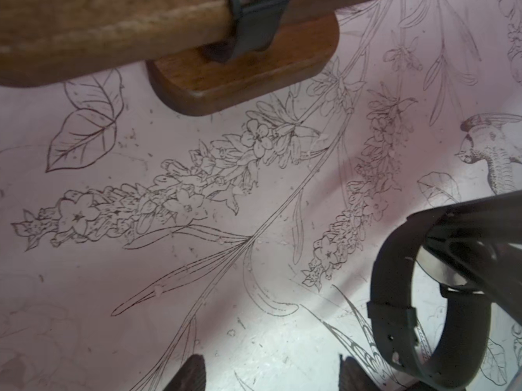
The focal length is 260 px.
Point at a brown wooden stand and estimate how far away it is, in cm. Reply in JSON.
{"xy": [199, 86], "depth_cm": 14.2}
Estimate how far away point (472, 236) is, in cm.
10.9
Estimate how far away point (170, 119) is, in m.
0.15
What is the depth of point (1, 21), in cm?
6.6
